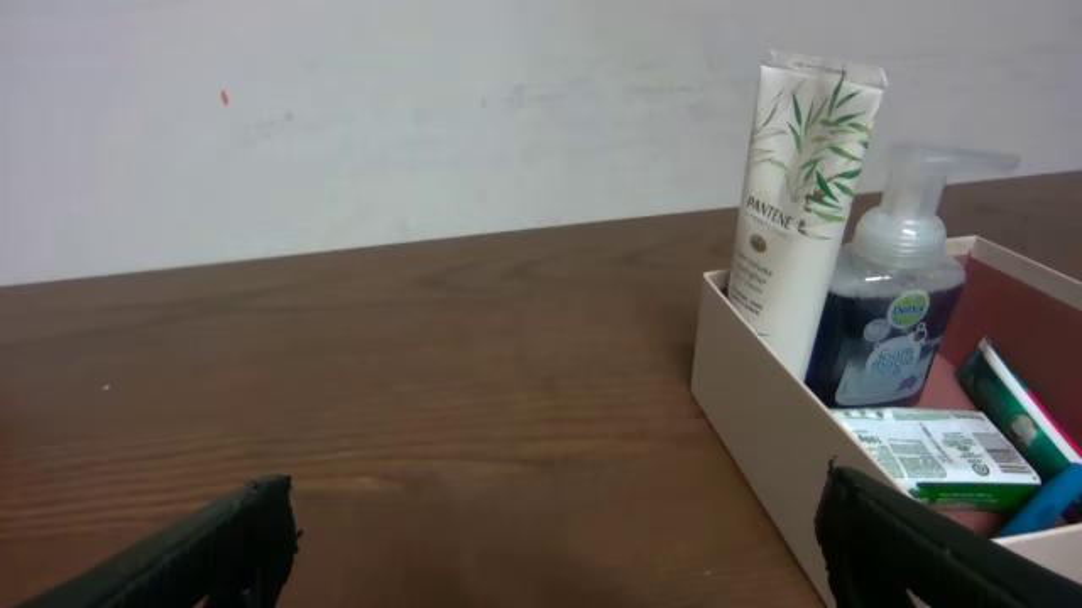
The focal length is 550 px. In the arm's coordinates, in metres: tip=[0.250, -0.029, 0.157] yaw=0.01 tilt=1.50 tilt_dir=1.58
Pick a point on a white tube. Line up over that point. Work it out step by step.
White tube: pixel (820, 93)
Where the gripper would land: below the picture
Offset right in the picture ≈ 0.120 m
Offset up in the picture ≈ 0.182 m
Picture right, in the arm's axes = (cos(yaw), sin(yaw)) = (cos(0.01), sin(0.01)) = (1.000, 0.010)
Picture up, in the arm's axes = (-sin(yaw), cos(yaw)) = (-0.010, 1.000)
Move = offset right · picture right + offset up · picture up = 0.120 · (1.000, 0.010) + 0.182 · (-0.010, 1.000) = (0.118, 0.183) m
Goal = tip + move = (0.250, -0.029) + (0.118, 0.183) = (0.368, 0.154) m
Length of the move = √(0.118² + 0.183²) = 0.218 m
Lined up before the move (within 0.02 m)? 0.218 ≥ 0.02, so no
